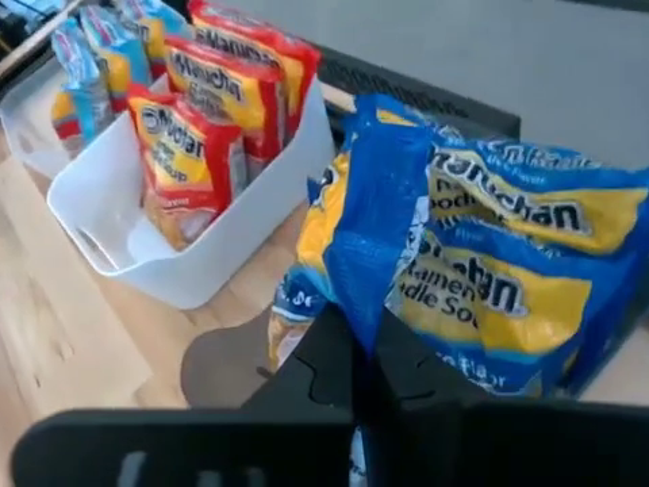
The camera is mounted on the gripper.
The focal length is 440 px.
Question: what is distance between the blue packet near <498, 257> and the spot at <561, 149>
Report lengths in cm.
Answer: 5.9 centimetres

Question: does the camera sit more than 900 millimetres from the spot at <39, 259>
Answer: no

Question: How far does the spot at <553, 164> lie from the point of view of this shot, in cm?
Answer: 18.9 centimetres

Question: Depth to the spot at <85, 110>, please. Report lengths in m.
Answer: 0.367 metres

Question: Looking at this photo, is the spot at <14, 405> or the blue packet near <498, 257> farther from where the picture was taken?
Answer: the spot at <14, 405>

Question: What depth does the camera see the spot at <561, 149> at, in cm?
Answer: 19.4 centimetres

